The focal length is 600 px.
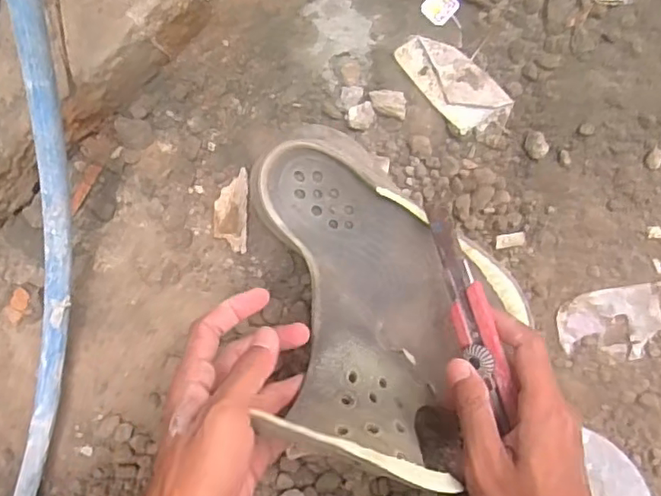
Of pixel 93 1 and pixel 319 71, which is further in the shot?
pixel 319 71

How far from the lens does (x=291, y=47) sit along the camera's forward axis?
0.48 m

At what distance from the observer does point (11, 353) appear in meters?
0.48

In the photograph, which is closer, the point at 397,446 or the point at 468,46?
the point at 397,446

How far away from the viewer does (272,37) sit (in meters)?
0.48

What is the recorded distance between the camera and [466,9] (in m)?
0.47

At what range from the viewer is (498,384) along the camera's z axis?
0.39m

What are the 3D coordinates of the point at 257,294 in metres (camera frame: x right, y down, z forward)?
(-0.051, 0.032, 0.413)

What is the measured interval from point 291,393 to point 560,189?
0.26m

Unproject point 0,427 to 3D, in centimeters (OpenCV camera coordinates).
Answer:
(-27.9, 15.2, 50.3)

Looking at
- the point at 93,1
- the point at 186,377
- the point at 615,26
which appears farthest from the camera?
the point at 615,26

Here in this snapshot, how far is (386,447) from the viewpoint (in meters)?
0.38

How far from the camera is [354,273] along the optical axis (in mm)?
456

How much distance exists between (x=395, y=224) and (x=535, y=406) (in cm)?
15.9

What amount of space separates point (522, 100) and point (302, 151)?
0.606 feet

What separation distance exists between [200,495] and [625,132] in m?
0.41

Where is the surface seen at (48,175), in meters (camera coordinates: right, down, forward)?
(-0.178, -0.046, 0.375)

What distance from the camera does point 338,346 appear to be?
43.6cm

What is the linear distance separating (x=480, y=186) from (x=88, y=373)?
356 millimetres

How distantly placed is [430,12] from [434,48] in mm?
30

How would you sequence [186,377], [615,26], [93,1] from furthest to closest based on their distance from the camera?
[615,26] > [93,1] > [186,377]

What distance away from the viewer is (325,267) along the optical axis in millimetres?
439

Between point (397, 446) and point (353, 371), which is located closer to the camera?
point (397, 446)
